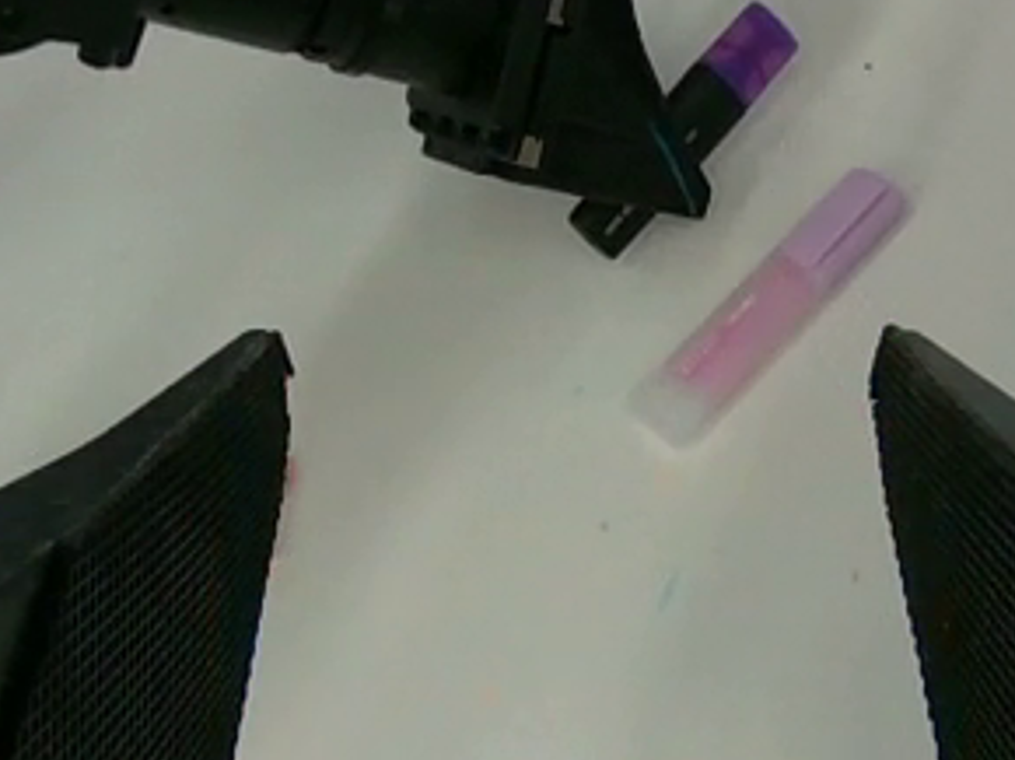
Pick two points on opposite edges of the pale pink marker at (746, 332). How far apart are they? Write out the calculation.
Real span ≈ 11.5 cm
Endpoints: (653, 428), (893, 183)
Span in the image = √((893 − 653)² + (428 − 183)²) = 343 px
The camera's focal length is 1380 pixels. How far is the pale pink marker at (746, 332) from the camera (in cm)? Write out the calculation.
Distance from the camera = focal length × real span / span in the image = 1380 × 11.5 / 343 = 46.3 cm
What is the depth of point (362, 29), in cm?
40.6
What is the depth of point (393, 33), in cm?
41.1
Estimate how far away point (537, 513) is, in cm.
44.9
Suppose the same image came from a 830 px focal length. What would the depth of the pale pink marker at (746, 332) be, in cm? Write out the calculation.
Distance from the camera = focal length × real span / span in the image = 830 × 11.5 / 343 = 27.8 cm
